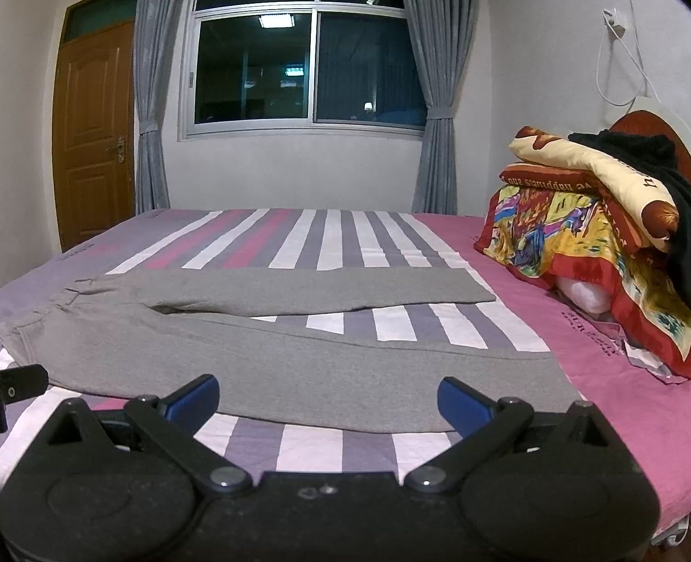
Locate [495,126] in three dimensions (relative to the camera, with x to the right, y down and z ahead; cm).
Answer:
(93.8, -97.2, 180.0)

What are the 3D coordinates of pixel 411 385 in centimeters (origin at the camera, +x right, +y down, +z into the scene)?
(7.5, 11.6, 36.0)

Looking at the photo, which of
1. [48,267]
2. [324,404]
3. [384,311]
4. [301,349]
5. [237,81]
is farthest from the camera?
[237,81]

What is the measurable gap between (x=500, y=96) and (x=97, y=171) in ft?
8.29

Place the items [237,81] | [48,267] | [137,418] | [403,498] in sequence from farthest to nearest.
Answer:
[237,81]
[48,267]
[137,418]
[403,498]

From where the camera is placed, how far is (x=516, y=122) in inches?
61.50

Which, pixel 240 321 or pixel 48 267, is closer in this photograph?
pixel 240 321

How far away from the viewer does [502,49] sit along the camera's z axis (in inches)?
61.23

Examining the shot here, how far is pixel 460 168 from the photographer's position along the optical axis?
1.96m

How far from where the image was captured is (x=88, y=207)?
1673 millimetres

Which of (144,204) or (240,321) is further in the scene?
(144,204)

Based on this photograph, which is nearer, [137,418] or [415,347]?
[137,418]

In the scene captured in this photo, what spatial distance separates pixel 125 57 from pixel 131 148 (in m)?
0.62

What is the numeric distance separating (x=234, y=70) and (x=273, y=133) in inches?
19.82

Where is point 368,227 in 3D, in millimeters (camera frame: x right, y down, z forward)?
(73, -171, 1077)

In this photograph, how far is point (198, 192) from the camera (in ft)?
6.12

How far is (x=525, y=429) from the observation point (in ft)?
0.25

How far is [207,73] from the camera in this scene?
64.97 inches

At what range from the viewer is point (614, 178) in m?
0.45

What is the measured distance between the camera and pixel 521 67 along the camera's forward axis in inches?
55.45

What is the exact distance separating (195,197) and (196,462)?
6.874ft

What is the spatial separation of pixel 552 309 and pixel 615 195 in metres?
0.26

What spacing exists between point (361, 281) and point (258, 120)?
160.3 cm
